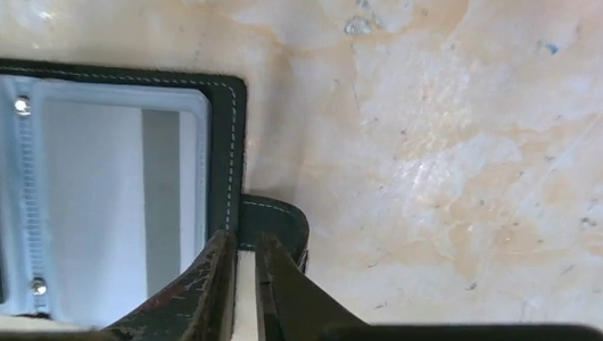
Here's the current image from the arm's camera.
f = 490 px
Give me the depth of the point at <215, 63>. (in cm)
16.0 centimeters

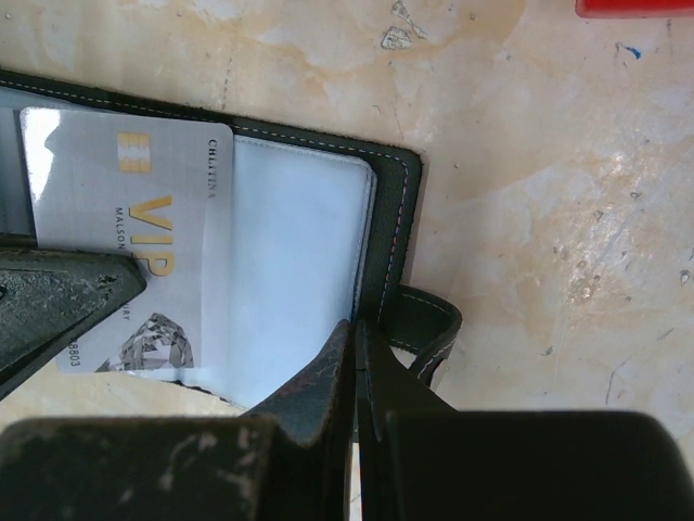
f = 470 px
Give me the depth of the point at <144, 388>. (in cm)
19.5 centimeters

